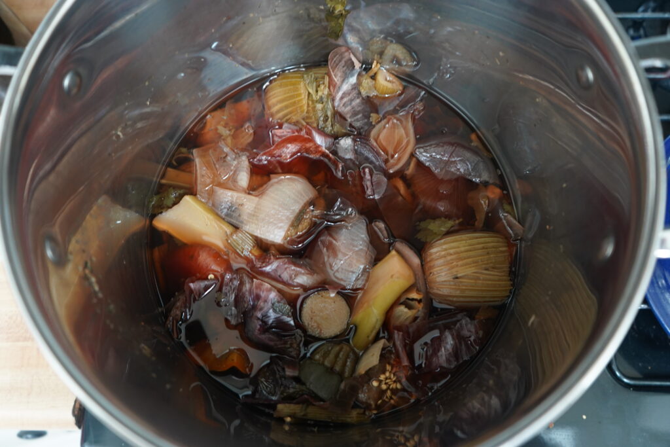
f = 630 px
[request] Width of the dark brown broth at pixel (234, 339) please. In metres, please. Answer in JSON.
[reply] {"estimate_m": 0.235}
[request] I need the actual distance from the cooked vegetable at pixel (269, 208) to the dark brown broth at pixel (234, 339), not the on-screen one. In metres, please. Answer in JSON.
[reply] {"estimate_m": 0.087}
[request] Quick check: the cooked vegetable at pixel (269, 208) wider than 0.018 m? Answer in JSON.
[reply] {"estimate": true}
[request] Give the depth of the cooked vegetable at pixel (269, 208) relative to the camera. In metres, please. Answer in JSON.
[reply] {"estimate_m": 0.405}
